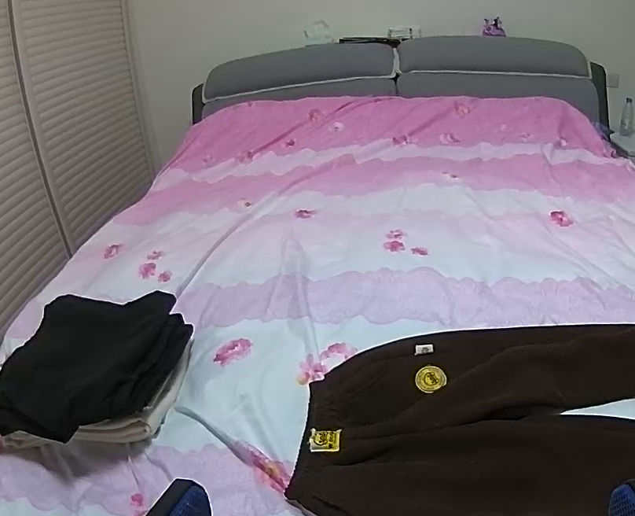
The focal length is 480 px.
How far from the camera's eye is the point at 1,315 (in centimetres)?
150.6

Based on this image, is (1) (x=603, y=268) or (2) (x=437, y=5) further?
(2) (x=437, y=5)

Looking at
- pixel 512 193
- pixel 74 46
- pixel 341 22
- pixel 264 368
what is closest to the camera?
pixel 264 368

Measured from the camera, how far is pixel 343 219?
106.8 centimetres

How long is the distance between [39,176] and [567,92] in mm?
2204

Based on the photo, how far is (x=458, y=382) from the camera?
0.576 meters

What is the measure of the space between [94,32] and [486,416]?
94.29 inches

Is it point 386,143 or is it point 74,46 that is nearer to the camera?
point 386,143

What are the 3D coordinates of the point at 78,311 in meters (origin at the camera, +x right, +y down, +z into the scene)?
(-0.429, 0.074, 0.787)

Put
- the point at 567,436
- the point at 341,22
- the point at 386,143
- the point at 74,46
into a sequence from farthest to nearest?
the point at 341,22
the point at 74,46
the point at 386,143
the point at 567,436

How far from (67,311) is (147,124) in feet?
6.660

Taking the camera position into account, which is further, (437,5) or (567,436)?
(437,5)

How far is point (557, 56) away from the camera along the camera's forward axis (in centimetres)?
184.9

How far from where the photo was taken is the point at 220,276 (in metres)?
0.964

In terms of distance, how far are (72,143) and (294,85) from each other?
1016 mm

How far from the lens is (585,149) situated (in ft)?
4.321

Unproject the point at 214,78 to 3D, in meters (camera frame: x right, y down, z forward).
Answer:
(-0.515, -0.870, 2.201)

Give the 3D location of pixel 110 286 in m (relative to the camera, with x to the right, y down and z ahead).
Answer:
(-0.464, 0.046, 1.015)

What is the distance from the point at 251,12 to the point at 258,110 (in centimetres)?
77.7

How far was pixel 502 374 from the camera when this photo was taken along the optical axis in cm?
57.6

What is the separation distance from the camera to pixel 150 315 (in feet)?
2.502

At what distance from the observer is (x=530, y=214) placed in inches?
39.12

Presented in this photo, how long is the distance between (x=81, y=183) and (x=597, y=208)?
2.022 m
